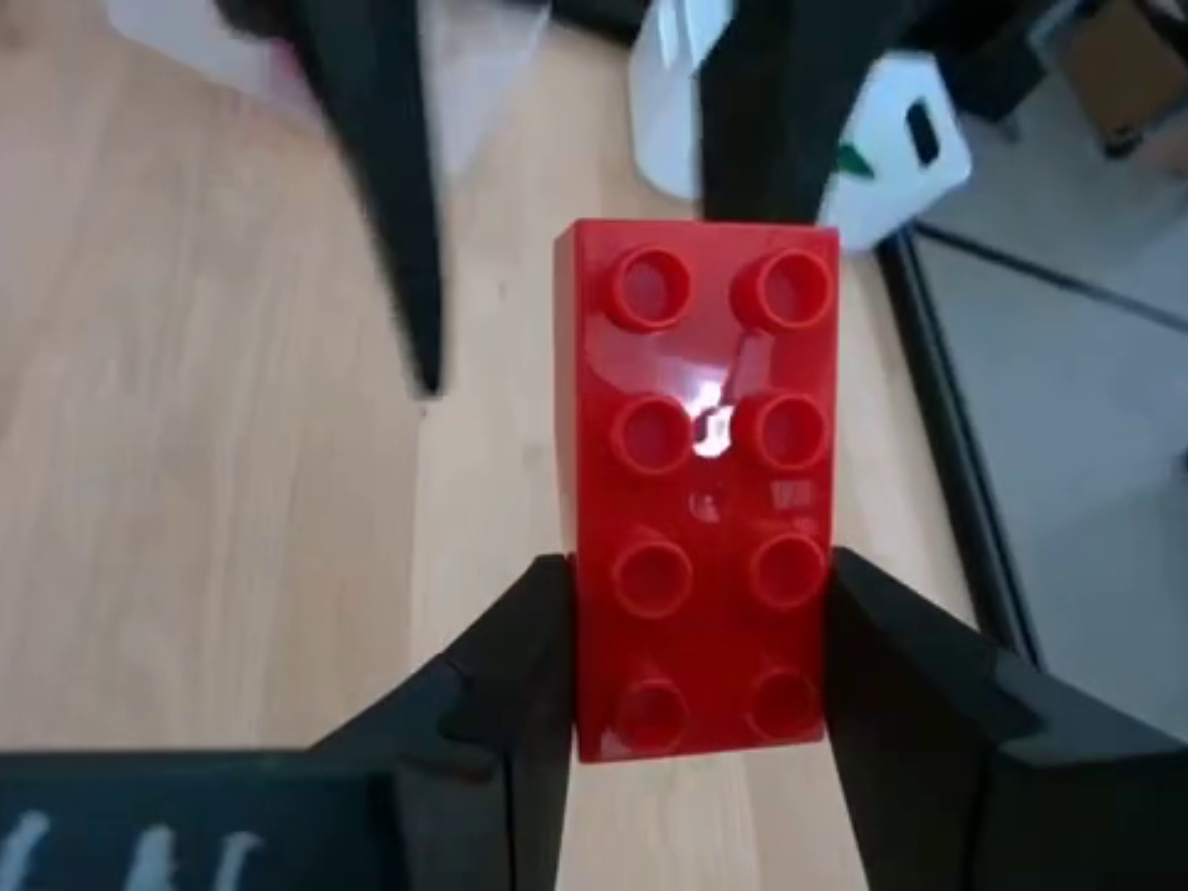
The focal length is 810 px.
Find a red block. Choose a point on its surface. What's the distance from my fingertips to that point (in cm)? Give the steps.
Where the fingertips would meet: at (683, 588), depth ~ 10.9 cm
Red block: at (696, 300), depth ~ 9.1 cm
Forward = object depth - fingertip depth = 9.1 - 10.9 = -1.8 cm
Right of the fingertips ~ 0.0 cm
Down from the fingertips ~ -3.6 cm
Straight-line distance = sqrt(forward**2 + right**2 + down**2) = sqrt((-1.8)**2 + 0.0**2 + (-3.6)**2) = 4.0 cm
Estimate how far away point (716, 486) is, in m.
0.09
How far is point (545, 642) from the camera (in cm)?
7.9
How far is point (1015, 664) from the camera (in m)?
0.07
